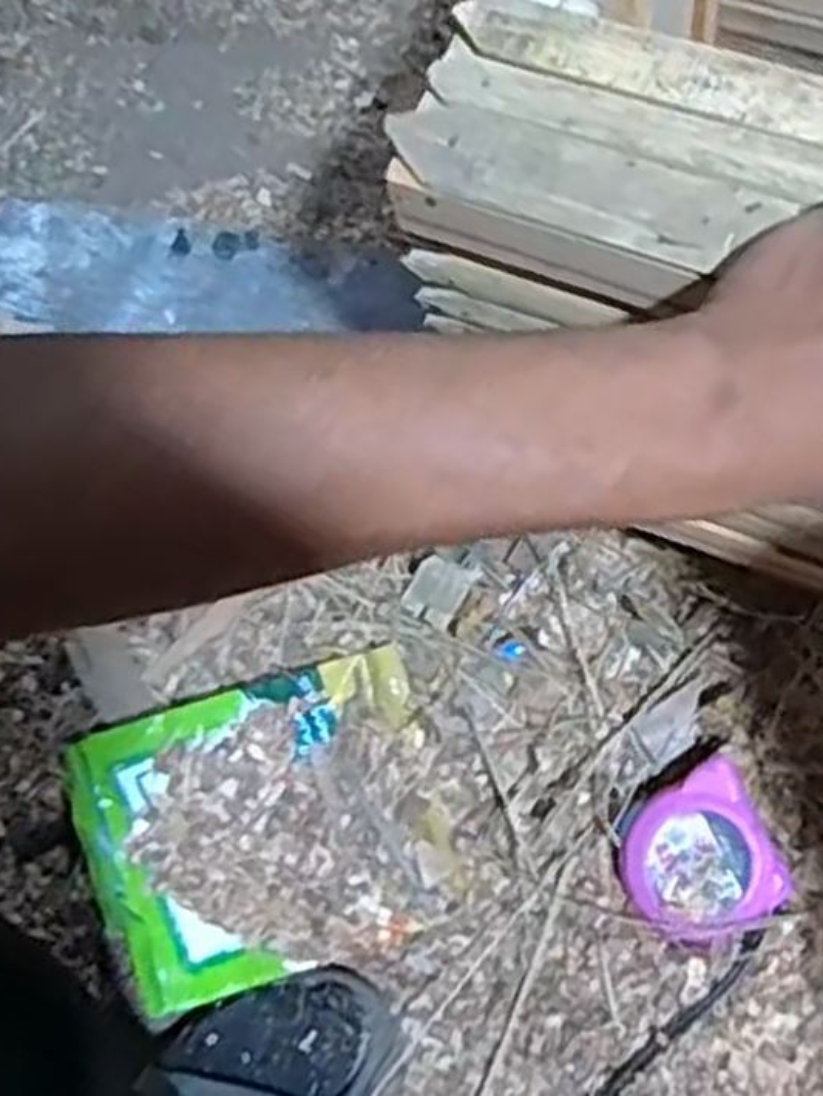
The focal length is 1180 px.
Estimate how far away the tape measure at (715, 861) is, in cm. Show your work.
Edges: (665, 786), (742, 932)
Real size ≈ 8.3 cm
Apparent size = √((742 - 665)² + (932 - 786)²) = 165 px
Distance = focal length × real size / apparent size = 1180 × 8.3 / 165 = 59.4 cm
